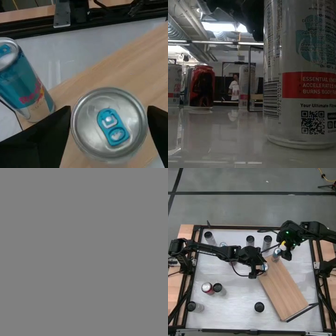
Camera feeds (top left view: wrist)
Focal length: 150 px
For a straight-on approach to the blue-and-silver can at <9, 75>, shift the end effector 9.3cm left and 1.4cm up.
The approach-axis offset between the TCP and the blue-and-silver can at <9, 75> is 4.5cm.
